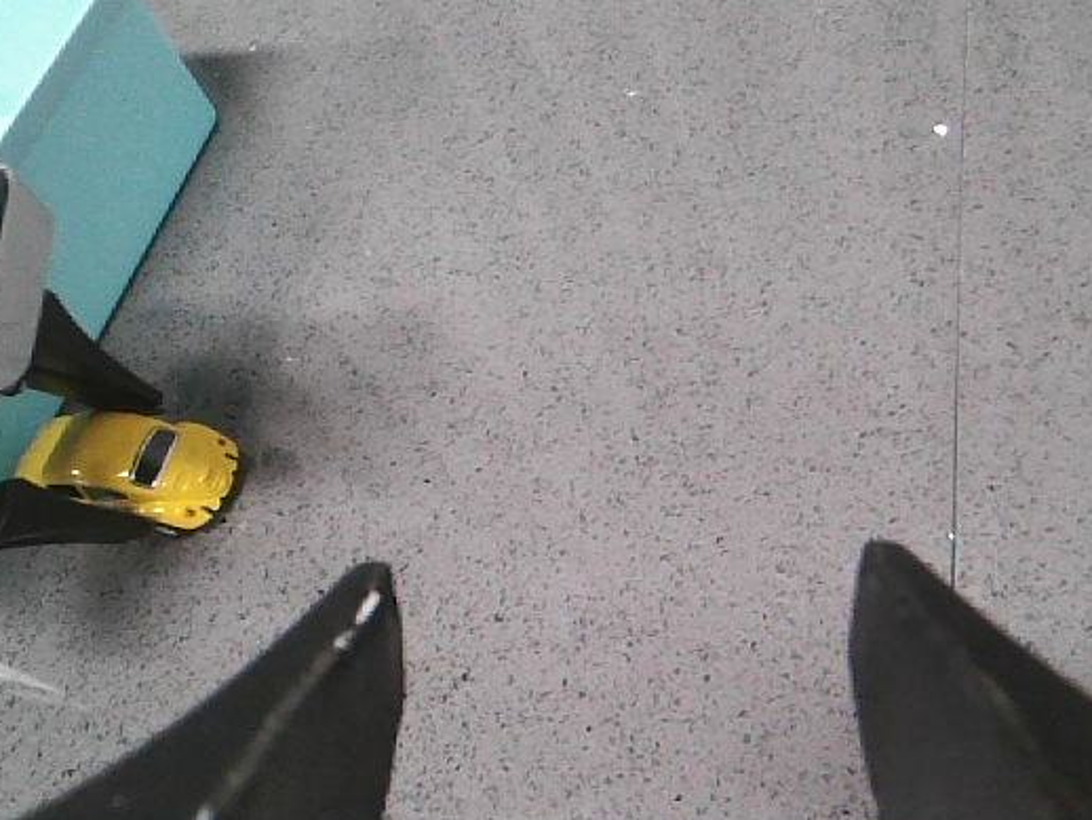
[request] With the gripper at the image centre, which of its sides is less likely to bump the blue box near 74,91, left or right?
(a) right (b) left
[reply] a
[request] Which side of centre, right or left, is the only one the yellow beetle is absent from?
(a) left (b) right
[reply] b
